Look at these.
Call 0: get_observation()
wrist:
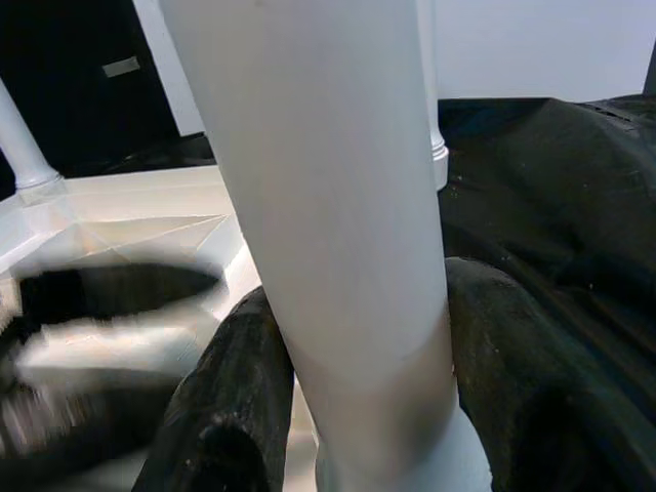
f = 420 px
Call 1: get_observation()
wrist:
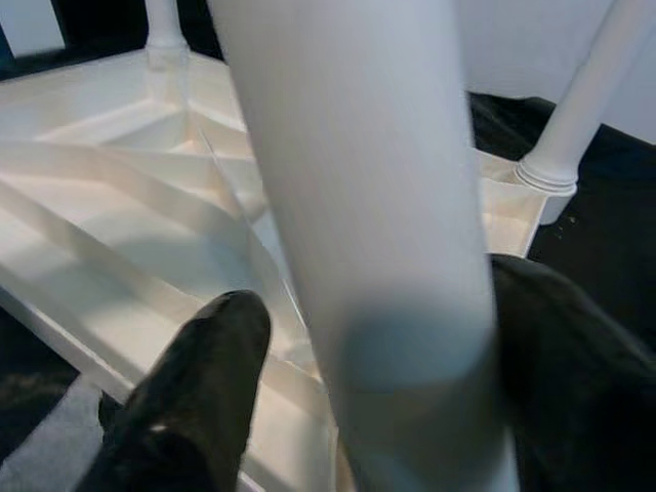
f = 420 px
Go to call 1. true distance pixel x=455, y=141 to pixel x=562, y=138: 14 inches
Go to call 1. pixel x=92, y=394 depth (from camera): 8 inches
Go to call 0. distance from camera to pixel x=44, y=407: 4 inches
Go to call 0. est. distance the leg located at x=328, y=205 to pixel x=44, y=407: 3 inches
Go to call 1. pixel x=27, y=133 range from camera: 13 inches
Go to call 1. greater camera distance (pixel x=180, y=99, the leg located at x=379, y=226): Pixel x=180, y=99
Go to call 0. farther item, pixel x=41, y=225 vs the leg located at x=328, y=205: Pixel x=41, y=225
